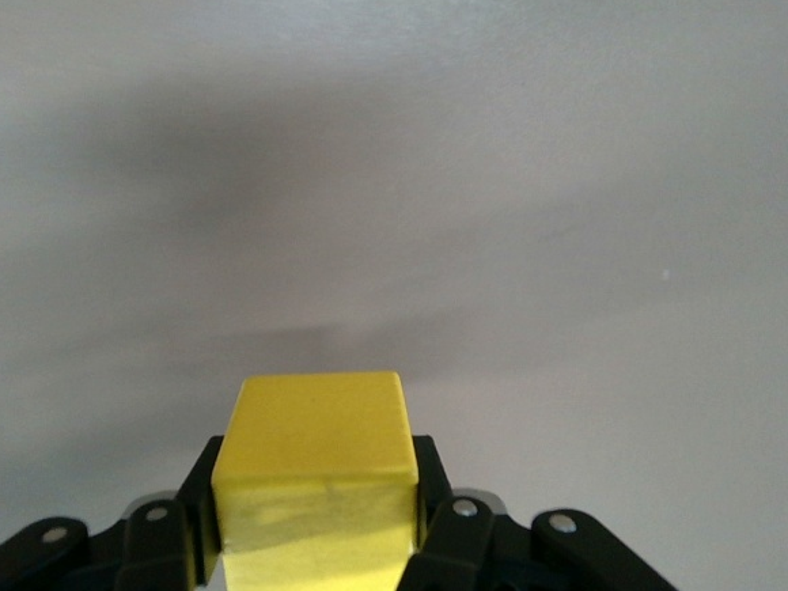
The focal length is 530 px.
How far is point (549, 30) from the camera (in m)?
0.180
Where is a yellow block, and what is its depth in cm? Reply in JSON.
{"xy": [315, 470], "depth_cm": 12.8}
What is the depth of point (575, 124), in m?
0.192
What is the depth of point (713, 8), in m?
0.180
